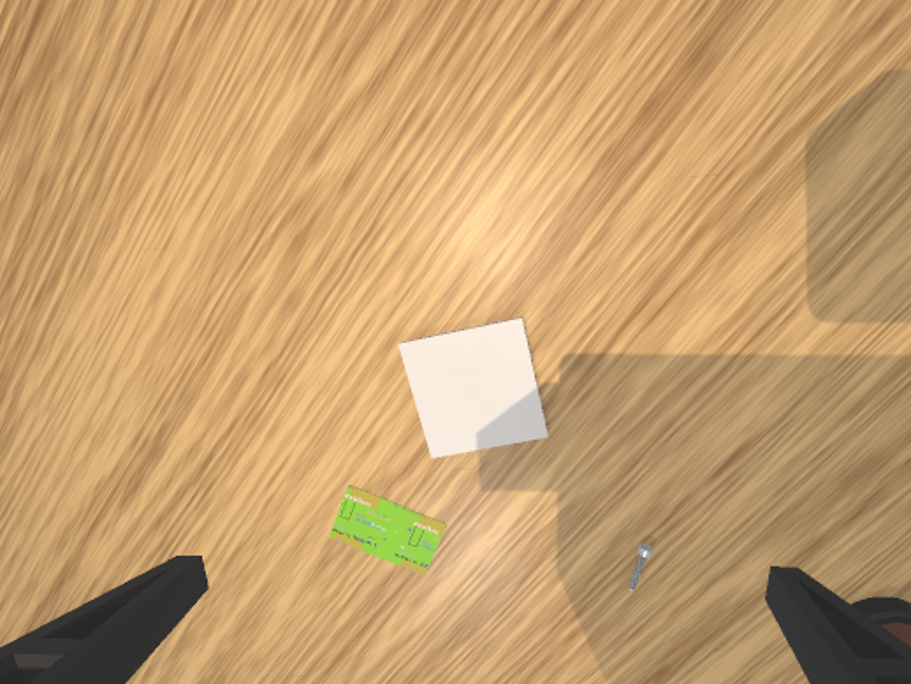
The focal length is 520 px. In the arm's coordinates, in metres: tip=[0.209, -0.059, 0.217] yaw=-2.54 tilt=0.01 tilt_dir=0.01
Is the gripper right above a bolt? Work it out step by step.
Bolt: at (644, 554)
Where the gripper would land: (539, 307)
Gap right in the image ≈ 0.084 m
Gap up in the image ≈ -0.194 m
Image right, in the arm's axes = (cos(yaw), sin(yaw)) = (cos(-2.54), sin(-2.54)) = (-0.824, -0.566)
Image up, in the arm's axes = (-sin(yaw), cos(yaw)) = (0.566, -0.824)
Move = gap right · image right + gap up · image up = 0.084 · (-0.824, -0.566) + (-0.194) · (0.566, -0.824) = (-0.179, 0.112) m
Goal = tip + move = (0.209, -0.059) + (-0.179, 0.112) = (0.030, 0.053) m
Length of the move = √((-0.179)² + 0.112²) = 0.211 m
Lined up (within 0.02 m)? 0.211 ≥ 0.02, so no
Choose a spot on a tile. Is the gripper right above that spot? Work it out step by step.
Tile: at (475, 387)
Where the gripper would land: (539, 307)
Gap right in the image ≈ -0.046 m
Gap up in the image ≈ -0.058 m
Image right, in the arm's axes = (cos(yaw), sin(yaw)) = (cos(-2.54), sin(-2.54)) = (-0.824, -0.566)
Image up, in the arm's axes = (-sin(yaw), cos(yaw)) = (0.566, -0.824)
Move = gap right · image right + gap up · image up = -0.046 · (-0.824, -0.566) + (-0.058) · (0.566, -0.824) = (0.005, 0.074) m
Goal = tip + move = (0.209, -0.059) + (0.005, 0.074) = (0.214, 0.015) m
Length of the move = √(0.005² + 0.074²) = 0.074 m
Lined up (within 0.02 m)? 0.074 ≥ 0.02, so no
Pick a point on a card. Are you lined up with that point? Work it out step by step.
Card: at (387, 530)
Where the gripper would land: (539, 307)
Gap right in the image ≈ -0.125 m
Gap up in the image ≈ -0.184 m
Image right, in the arm's axes = (cos(yaw), sin(yaw)) = (cos(-2.54), sin(-2.54)) = (-0.824, -0.566)
Image up, in the arm's axes = (-sin(yaw), cos(yaw)) = (0.566, -0.824)
Move = gap right · image right + gap up · image up = -0.125 · (-0.824, -0.566) + (-0.184) · (0.566, -0.824) = (-0.001, 0.222) m
Goal = tip + move = (0.209, -0.059) + (-0.001, 0.222) = (0.208, 0.163) m
Length of the move = √((-0.001)² + 0.222²) = 0.222 m
Lined up (within 0.02 m)? 0.222 ≥ 0.02, so no
